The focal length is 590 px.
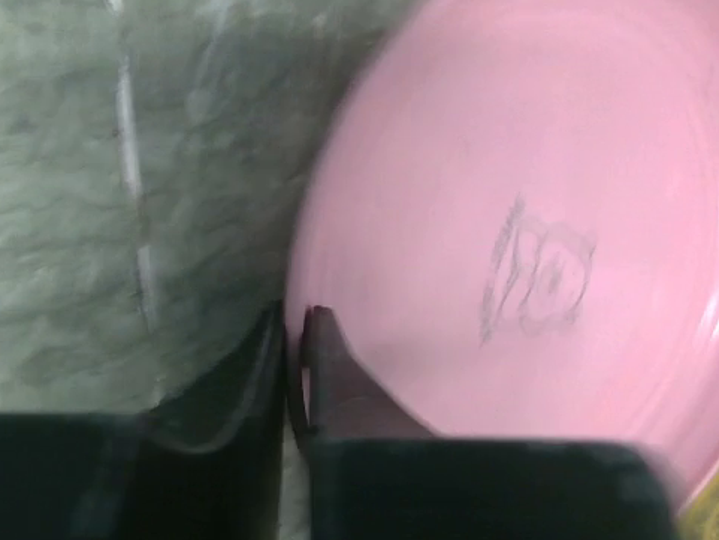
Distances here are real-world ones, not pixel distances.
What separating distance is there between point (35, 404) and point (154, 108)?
73mm

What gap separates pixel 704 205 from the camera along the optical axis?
212mm

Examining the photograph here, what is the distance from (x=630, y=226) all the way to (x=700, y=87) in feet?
0.16

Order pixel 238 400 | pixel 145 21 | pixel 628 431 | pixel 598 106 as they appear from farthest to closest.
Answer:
1. pixel 628 431
2. pixel 598 106
3. pixel 145 21
4. pixel 238 400

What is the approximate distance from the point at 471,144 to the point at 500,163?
12mm

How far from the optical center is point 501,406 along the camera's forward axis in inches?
7.72

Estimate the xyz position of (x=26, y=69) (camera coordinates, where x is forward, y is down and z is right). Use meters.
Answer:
(0.114, -0.041, -0.068)

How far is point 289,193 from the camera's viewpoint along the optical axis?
14.8cm

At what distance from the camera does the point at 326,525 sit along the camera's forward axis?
1.22 inches

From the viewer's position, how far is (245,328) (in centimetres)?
15.1

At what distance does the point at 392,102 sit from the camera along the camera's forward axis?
0.15 m

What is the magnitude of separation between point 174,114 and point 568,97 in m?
0.11

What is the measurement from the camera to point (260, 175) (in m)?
0.14

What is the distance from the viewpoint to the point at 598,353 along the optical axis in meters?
0.21

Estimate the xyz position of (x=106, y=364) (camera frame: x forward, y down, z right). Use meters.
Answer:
(0.136, 0.022, -0.060)

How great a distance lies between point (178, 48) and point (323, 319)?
0.226 feet

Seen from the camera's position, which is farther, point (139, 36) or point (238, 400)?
point (139, 36)

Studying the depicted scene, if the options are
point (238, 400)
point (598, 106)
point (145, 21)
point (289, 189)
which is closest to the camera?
point (238, 400)

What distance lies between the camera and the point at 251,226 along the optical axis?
0.476 feet

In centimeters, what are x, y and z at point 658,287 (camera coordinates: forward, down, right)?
(21.7, 0.6, 10.8)

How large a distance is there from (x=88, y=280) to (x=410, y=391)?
0.10 meters

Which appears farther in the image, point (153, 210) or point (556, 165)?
point (556, 165)

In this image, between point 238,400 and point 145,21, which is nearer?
point 238,400
